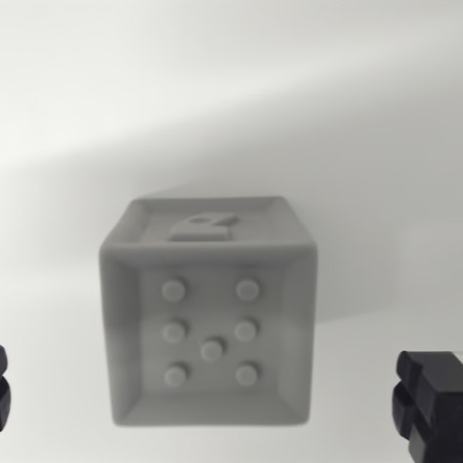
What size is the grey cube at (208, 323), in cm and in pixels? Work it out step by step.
Actual size ≈ 7.2 cm
Edges: (208, 199), (208, 424)
Apparent size = 424 − 199 = 225 px
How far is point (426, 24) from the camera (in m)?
0.153
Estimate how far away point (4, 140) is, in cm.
16.4
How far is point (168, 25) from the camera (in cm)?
15.3
